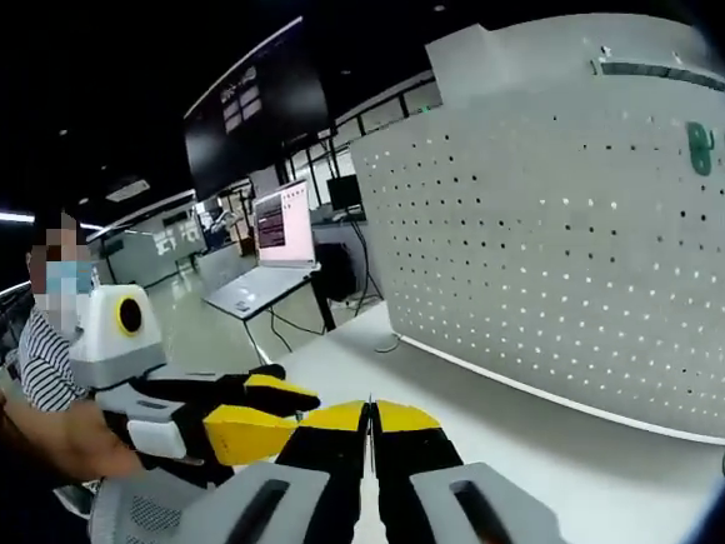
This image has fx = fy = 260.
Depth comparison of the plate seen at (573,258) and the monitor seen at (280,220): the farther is the monitor.
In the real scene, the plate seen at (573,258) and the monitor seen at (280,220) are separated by 29.1 inches, point to point.
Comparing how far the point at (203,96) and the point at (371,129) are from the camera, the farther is the point at (371,129).
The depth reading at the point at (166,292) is 180.6 inches.
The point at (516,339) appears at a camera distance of 11.3 inches.
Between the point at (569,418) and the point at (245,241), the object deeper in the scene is the point at (245,241).
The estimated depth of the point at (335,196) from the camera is 105.9 inches.
